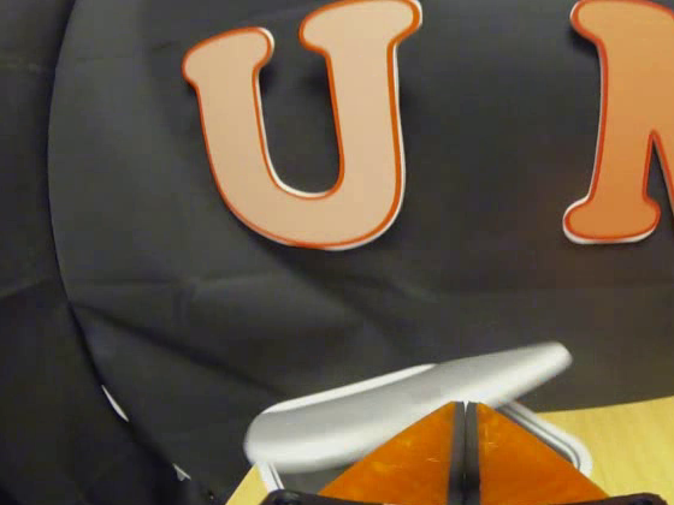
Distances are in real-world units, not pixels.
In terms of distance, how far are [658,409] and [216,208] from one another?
0.837 meters

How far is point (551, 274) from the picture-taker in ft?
1.332

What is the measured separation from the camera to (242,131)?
453mm

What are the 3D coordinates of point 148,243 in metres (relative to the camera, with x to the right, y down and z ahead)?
(-0.294, -0.010, 0.543)

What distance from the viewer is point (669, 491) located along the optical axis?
0.983 feet

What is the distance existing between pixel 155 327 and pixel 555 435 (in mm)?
600

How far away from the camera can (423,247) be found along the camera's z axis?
437mm

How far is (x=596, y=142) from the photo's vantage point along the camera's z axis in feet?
1.028

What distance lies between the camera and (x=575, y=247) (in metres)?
0.378

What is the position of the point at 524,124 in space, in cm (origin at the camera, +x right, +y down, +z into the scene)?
(18.2, -14.8, 33.3)

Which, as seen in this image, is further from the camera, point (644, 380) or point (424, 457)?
point (644, 380)

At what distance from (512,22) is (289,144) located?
290mm

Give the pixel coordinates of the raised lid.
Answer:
[412,392]

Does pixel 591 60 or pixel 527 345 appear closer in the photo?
pixel 591 60

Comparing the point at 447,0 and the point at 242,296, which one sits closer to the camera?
the point at 447,0

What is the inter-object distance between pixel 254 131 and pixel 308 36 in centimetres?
14.4

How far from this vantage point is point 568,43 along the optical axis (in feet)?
0.914

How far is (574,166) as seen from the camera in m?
0.334
